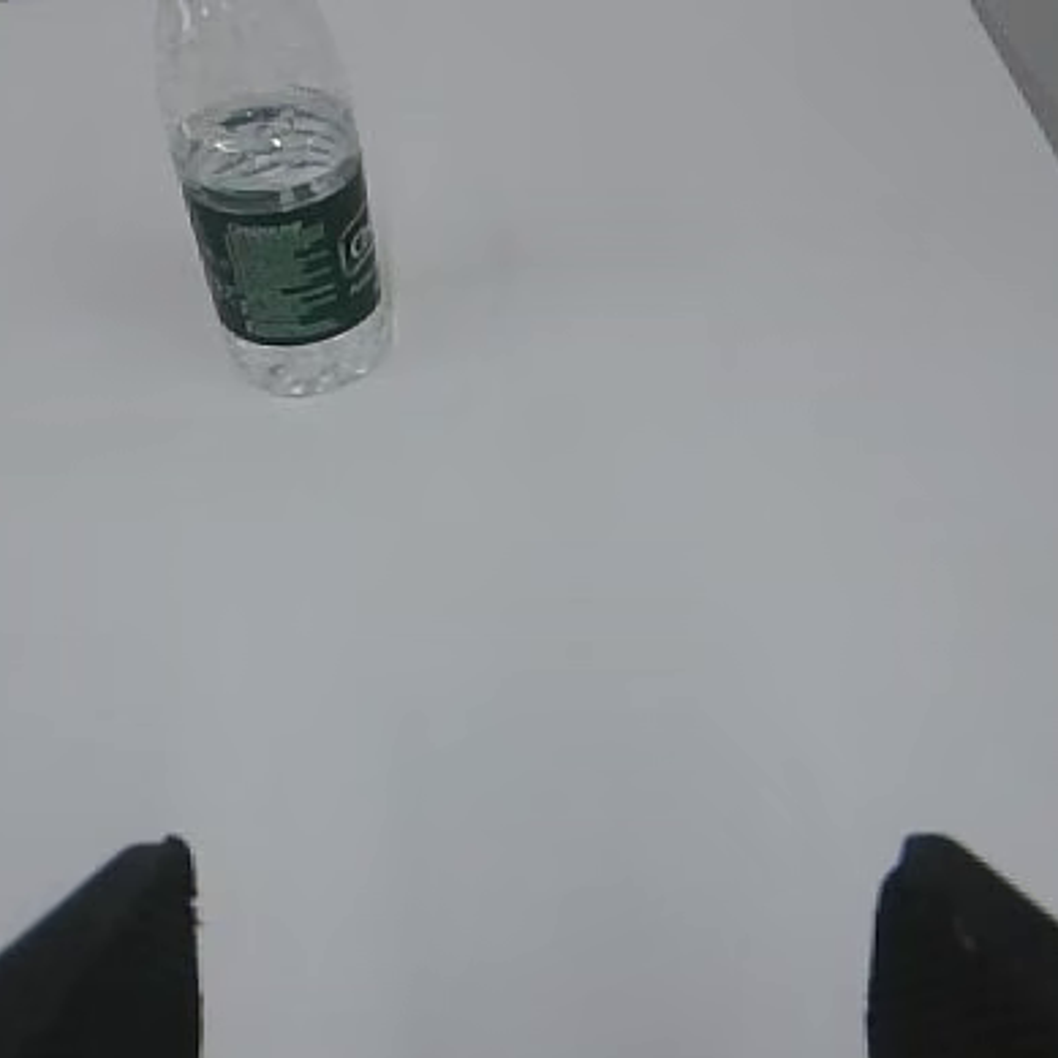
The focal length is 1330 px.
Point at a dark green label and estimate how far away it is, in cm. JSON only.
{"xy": [284, 262], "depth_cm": 43.7}
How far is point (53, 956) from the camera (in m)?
0.095
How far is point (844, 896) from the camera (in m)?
0.351
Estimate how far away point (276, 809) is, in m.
0.372
